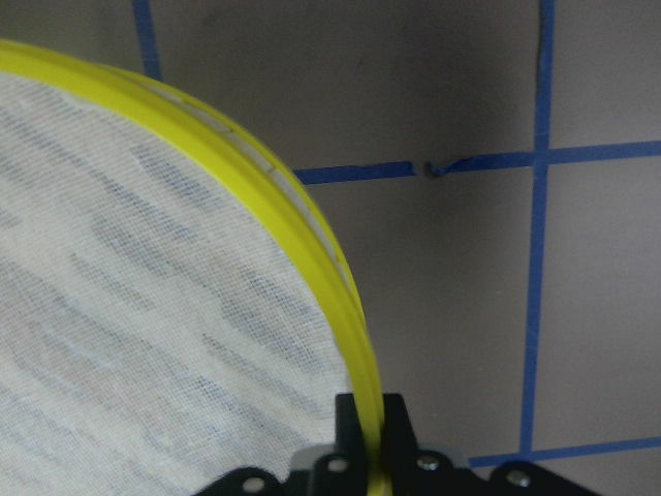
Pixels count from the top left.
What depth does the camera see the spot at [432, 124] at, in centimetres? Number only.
30.2

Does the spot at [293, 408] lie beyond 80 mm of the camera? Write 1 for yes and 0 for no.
1

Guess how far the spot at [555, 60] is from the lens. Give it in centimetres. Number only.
29.5

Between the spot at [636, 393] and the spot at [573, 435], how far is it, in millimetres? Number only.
59

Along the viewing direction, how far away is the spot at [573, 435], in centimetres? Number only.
38.0

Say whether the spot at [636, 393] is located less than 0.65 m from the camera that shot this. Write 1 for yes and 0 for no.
1

